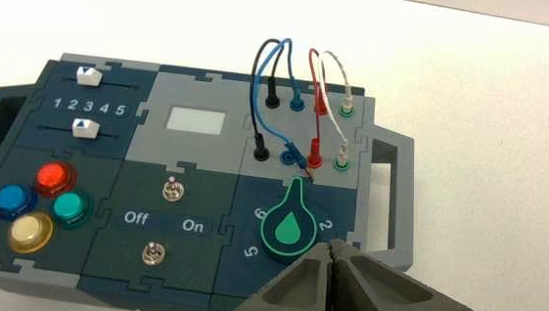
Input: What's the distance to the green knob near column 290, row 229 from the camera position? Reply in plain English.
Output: The z-distance from the camera to the green knob near column 290, row 229 is 0.296 m.
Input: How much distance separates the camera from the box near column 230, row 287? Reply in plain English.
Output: The camera sees the box near column 230, row 287 at a depth of 0.299 m.
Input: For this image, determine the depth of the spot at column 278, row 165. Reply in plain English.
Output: The spot at column 278, row 165 sits 0.350 m from the camera.
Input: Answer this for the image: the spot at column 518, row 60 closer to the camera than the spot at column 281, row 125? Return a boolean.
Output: false
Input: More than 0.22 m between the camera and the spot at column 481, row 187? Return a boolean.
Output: true
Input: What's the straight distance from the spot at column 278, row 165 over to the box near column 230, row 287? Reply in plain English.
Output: Going straight from the spot at column 278, row 165 to the box near column 230, row 287 covers 0.107 m.
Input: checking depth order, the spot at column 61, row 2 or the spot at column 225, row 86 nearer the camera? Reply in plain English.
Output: Comparing the spot at column 61, row 2 and the spot at column 225, row 86, the smaller distance from the camera belongs to the spot at column 225, row 86.
